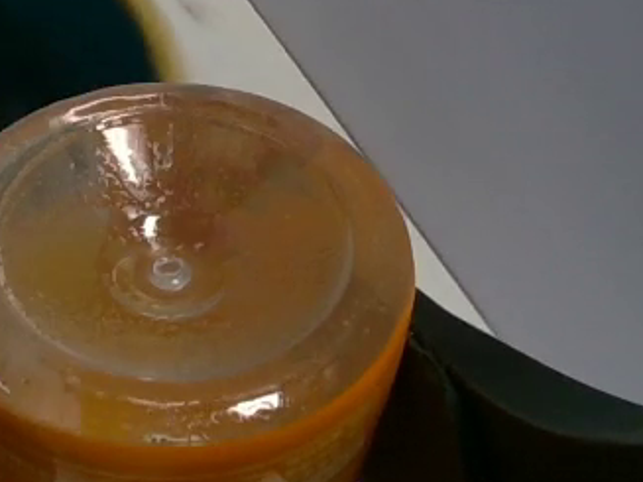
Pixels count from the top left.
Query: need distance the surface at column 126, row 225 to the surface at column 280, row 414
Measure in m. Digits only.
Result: 0.036
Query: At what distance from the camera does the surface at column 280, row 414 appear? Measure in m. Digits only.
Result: 0.086
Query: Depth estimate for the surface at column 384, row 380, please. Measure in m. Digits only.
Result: 0.099
